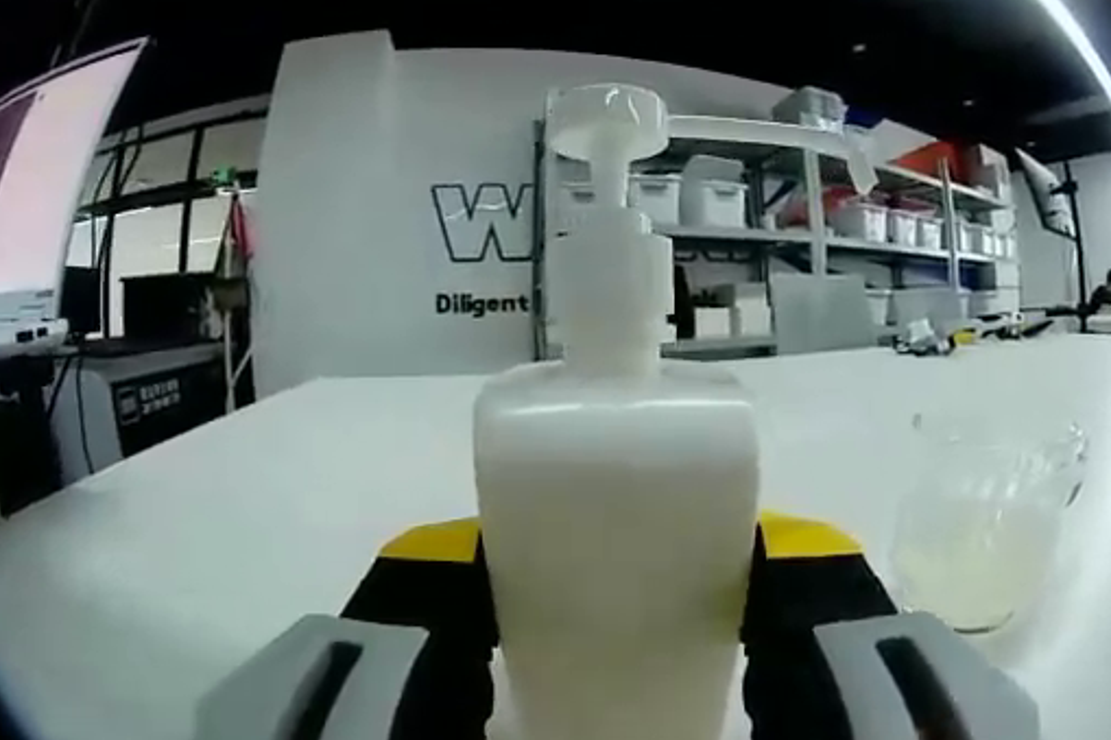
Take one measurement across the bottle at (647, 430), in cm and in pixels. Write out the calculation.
True size ≈ 5.3 cm
Endpoints: (474, 430), (754, 430)
Apparent size = 754 - 474 = 280 px
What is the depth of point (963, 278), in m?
3.099
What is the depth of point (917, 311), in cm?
235.4
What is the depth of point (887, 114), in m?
3.239
